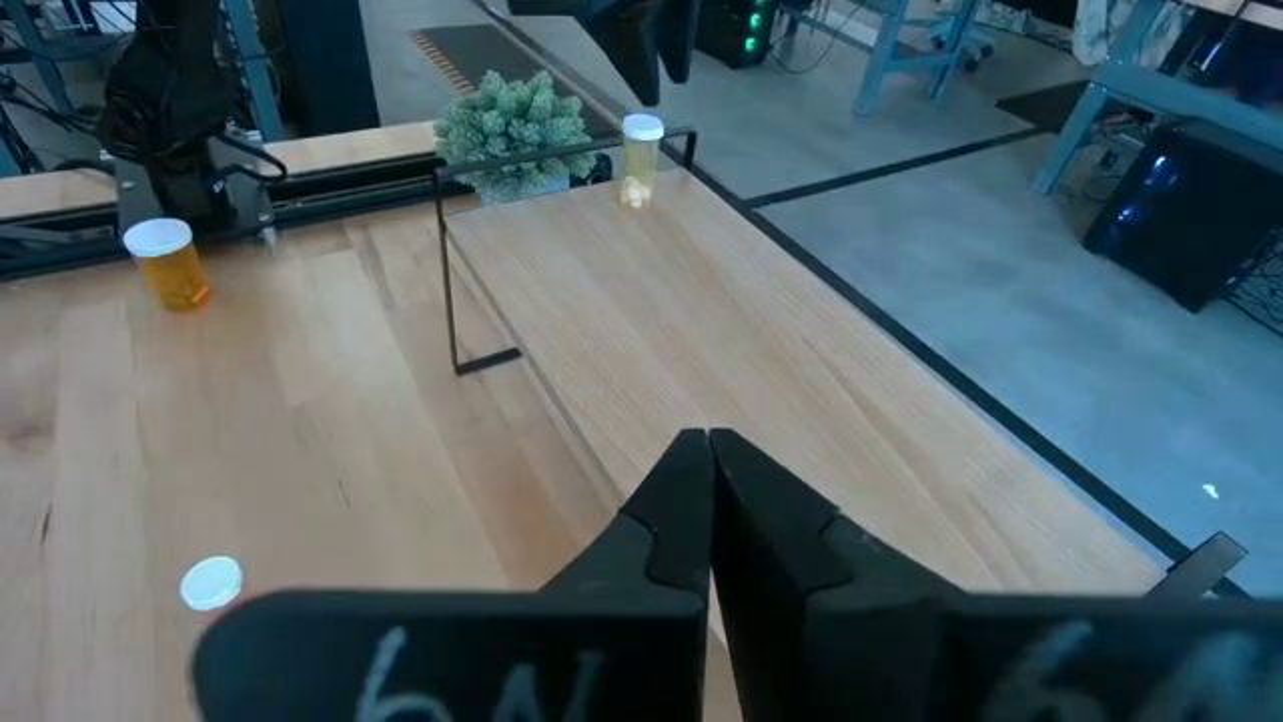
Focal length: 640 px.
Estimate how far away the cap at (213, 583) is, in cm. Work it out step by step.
True size ≈ 3.0 cm
Endpoints: (181, 583), (241, 583)
Apparent size = 241 − 181 = 60 px
Distance = focal length × true size / apparent size = 640 × 3.0 / 60 = 32.0 cm
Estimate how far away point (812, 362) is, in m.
0.37
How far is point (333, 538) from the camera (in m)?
0.42
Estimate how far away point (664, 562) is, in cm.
6.3
